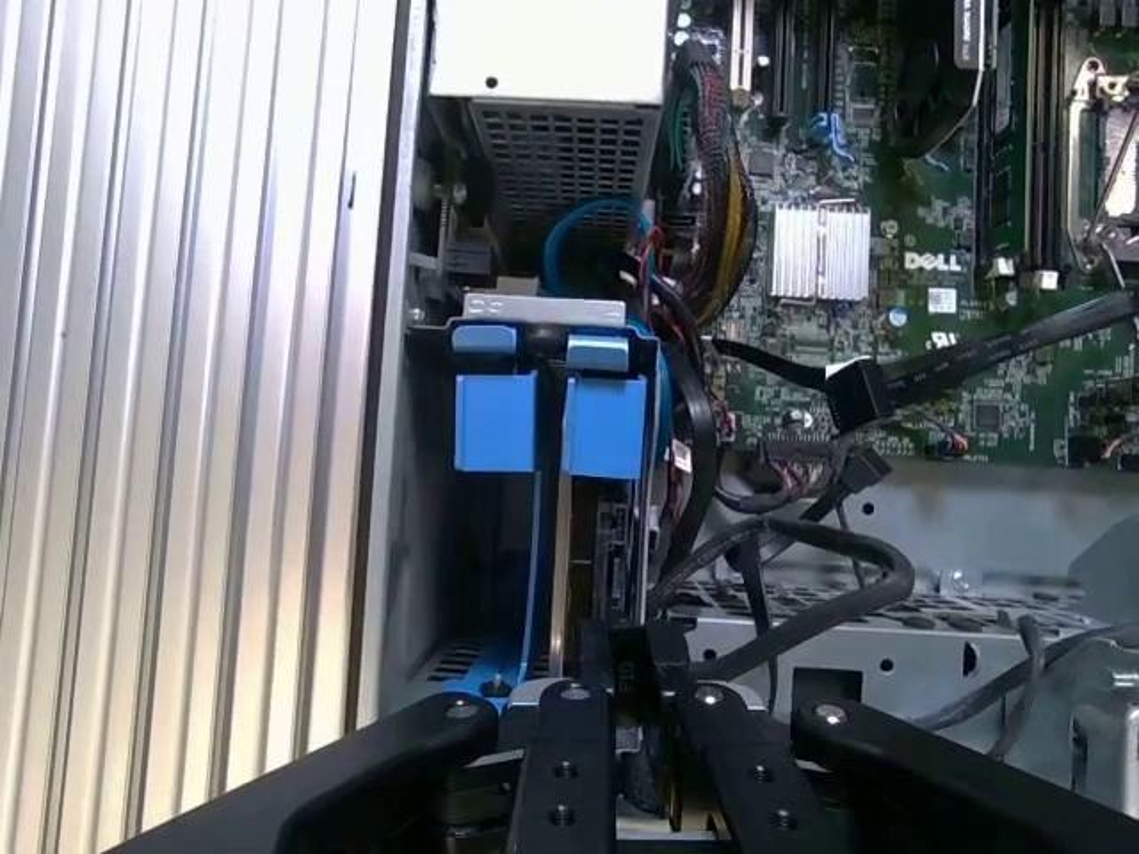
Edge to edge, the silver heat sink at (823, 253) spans 44mm.
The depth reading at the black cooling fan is 264mm.
